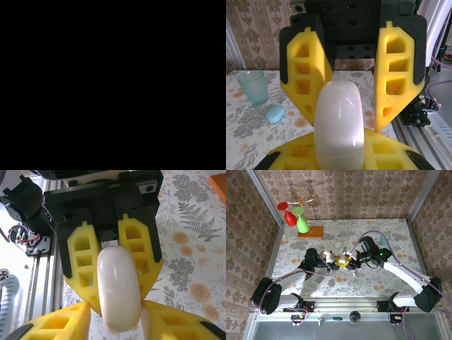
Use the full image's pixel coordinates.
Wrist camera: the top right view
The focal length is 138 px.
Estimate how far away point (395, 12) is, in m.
0.08
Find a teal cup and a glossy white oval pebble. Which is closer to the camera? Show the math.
Teal cup: pixel (252, 86), depth: about 41.8 cm
Glossy white oval pebble: pixel (338, 117), depth: about 5.4 cm
Compare the depths: 5.4 < 41.8
Closer to the camera: glossy white oval pebble
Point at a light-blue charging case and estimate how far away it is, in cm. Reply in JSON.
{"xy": [274, 113], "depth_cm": 38.7}
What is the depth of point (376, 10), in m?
0.10
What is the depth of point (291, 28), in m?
0.09
